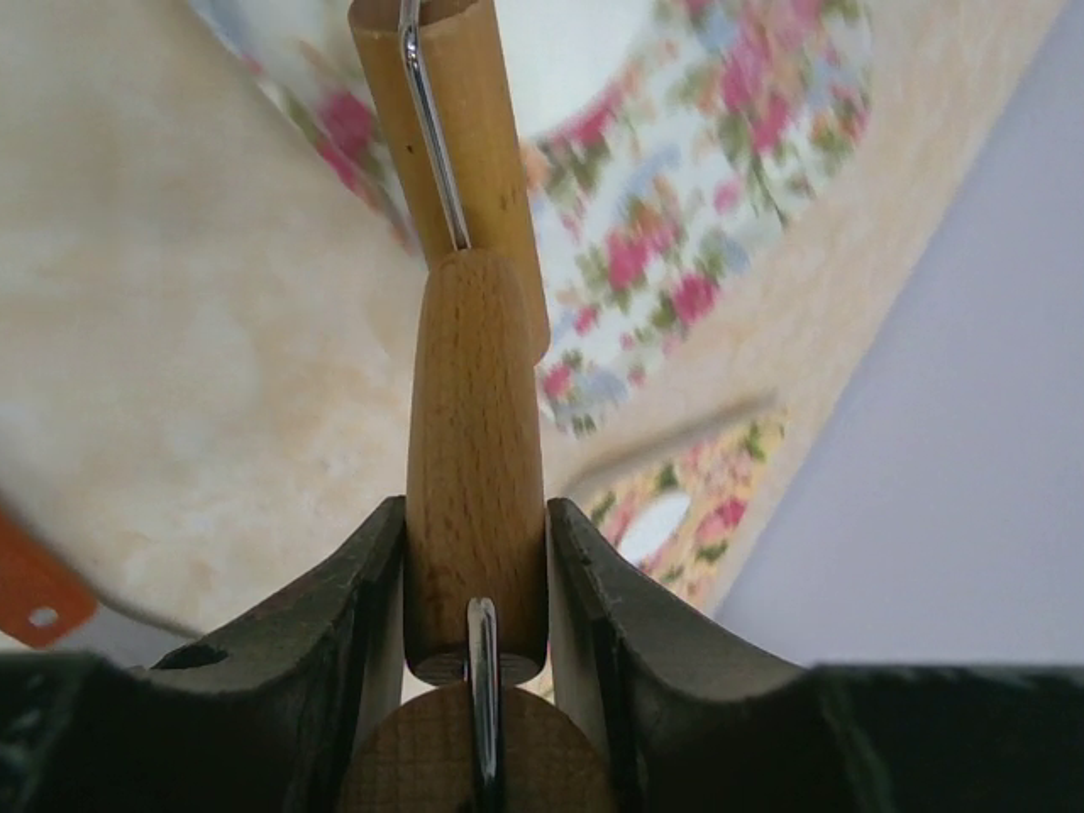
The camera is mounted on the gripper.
the wooden roller at pixel 476,481 grip opening: 2.4 centimetres
depth reading for the wooden roller at pixel 476,481: 12.6 centimetres
